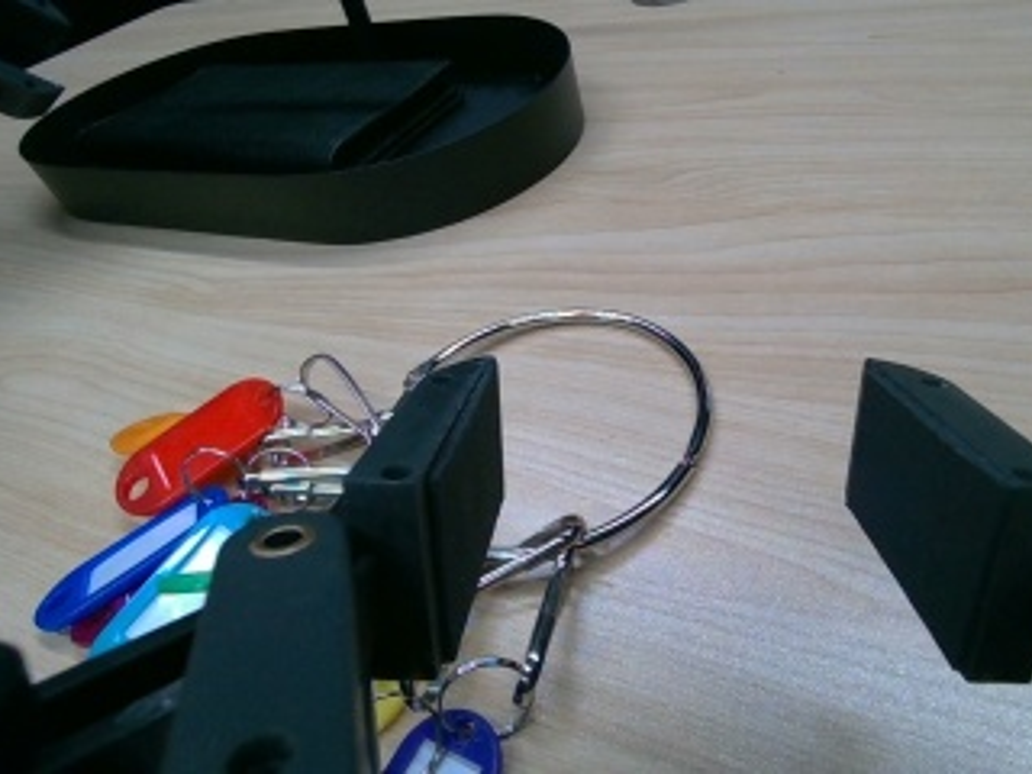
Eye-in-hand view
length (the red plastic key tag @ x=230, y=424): 4.8 centimeters.
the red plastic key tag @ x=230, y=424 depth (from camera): 18.3 centimeters.
